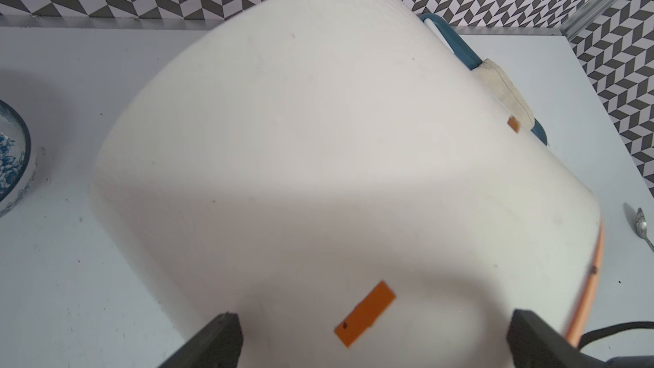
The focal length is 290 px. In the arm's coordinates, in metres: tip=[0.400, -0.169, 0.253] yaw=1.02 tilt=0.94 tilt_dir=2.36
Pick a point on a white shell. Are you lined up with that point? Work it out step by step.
White shell: at (325, 149)
Going straight down, the gripper lands at: (358, 317)
Error right in the image ~ -0.014 m
Error up in the image ~ 0.055 m
Image right, in the arm's axes = (cos(yaw), sin(yaw)) = (cos(1.02), sin(1.02)) = (0.523, 0.852)
Image up, in the arm's axes = (-sin(yaw), cos(yaw)) = (-0.852, 0.523)
Move = error right * image right + error up * image up = -0.014 * (0.523, 0.852) + 0.055 * (-0.852, 0.523) = (-0.054, 0.017) m
Target = tip + move = (0.400, -0.169) + (-0.054, 0.017) = (0.346, -0.152) m
Distance to move = sqrt((-0.054)**2 + 0.017**2) = 0.057 m
Lined up (within 0.02 m)? 0.057 >= 0.02, so no
